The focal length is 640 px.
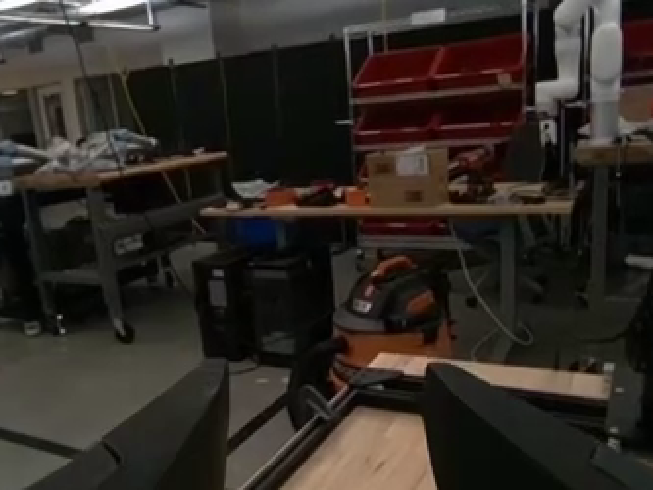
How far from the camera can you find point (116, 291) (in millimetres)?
3400

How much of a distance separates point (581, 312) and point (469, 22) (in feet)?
5.778

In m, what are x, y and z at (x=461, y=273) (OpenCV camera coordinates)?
(0.733, 0.161, 3.556)

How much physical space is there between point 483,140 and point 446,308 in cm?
145.7

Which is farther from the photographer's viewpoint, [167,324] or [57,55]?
[57,55]

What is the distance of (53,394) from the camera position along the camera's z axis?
2836mm

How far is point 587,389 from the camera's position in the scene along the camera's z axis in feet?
2.669

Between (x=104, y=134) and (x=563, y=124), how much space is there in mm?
2389

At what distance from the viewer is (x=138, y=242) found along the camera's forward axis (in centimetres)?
362.1

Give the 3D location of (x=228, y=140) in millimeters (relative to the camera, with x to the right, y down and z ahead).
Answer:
(-743, -779, 4752)

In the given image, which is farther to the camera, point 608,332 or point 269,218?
point 269,218

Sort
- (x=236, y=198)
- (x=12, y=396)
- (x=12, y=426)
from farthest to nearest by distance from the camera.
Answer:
(x=236, y=198), (x=12, y=396), (x=12, y=426)

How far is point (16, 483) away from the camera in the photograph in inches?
83.31

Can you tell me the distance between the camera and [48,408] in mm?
2696

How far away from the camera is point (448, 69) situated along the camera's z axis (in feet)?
12.042

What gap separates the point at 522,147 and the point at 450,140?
850 mm

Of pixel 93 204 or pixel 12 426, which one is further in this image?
pixel 93 204

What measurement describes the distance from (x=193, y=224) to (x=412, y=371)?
3098 millimetres

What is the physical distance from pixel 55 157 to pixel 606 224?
9.191 feet

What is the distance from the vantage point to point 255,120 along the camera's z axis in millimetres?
4680

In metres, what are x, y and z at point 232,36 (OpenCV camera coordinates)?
(-0.822, -1.788, 5.509)

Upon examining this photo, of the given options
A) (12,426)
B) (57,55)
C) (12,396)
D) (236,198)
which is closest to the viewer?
(12,426)

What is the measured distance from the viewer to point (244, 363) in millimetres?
3073
